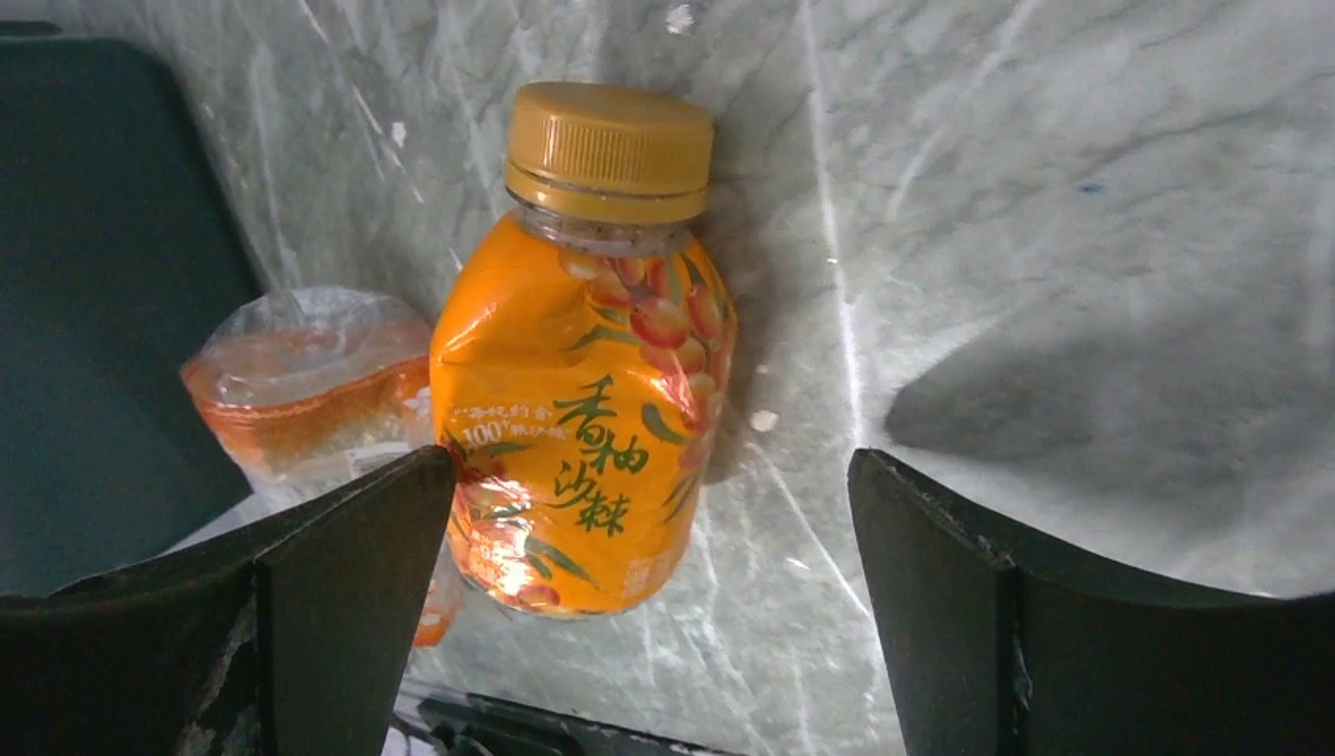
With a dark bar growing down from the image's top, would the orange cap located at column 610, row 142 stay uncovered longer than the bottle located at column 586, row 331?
no
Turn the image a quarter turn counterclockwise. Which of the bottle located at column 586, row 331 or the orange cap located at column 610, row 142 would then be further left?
the orange cap
